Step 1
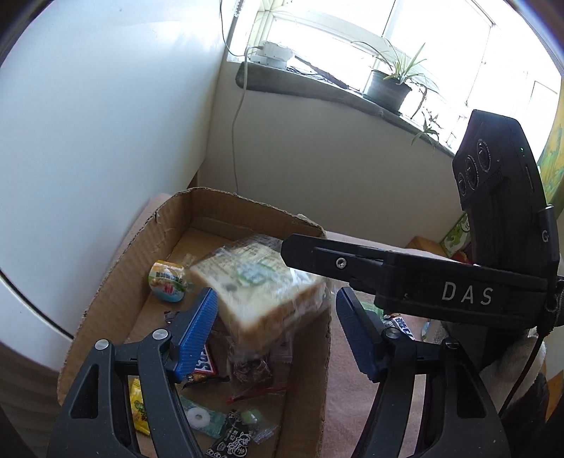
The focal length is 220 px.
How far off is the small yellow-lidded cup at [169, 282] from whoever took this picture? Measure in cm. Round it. 18
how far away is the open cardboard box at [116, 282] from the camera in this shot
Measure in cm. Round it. 14
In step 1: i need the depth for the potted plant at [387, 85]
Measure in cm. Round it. 49
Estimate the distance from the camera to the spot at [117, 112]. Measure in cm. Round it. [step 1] 15
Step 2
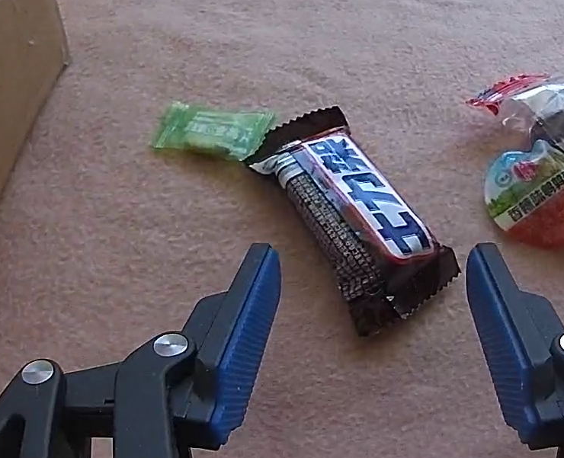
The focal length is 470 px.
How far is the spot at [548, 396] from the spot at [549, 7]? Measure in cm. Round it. 27
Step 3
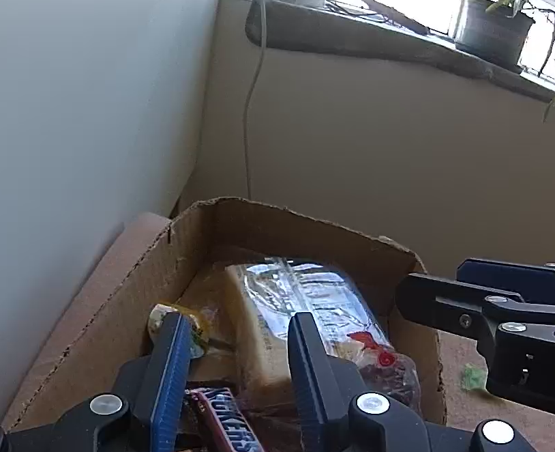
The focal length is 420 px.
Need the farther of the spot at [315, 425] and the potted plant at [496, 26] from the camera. potted plant at [496, 26]
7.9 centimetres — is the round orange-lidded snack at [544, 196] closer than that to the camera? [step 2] nope
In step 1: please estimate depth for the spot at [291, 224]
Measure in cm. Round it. 24
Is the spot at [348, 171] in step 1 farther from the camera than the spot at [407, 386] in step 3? yep
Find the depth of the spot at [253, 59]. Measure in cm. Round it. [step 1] 48
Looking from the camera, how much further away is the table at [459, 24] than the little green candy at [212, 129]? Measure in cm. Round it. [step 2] 5
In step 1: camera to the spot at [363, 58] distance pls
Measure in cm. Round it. 91
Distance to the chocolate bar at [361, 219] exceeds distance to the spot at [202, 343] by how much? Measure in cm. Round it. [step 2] 5
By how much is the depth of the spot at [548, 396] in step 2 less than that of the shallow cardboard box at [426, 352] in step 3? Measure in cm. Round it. 16
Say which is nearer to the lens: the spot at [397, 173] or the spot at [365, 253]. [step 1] spot at [365, 253]
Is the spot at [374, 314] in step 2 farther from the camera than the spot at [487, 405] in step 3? nope
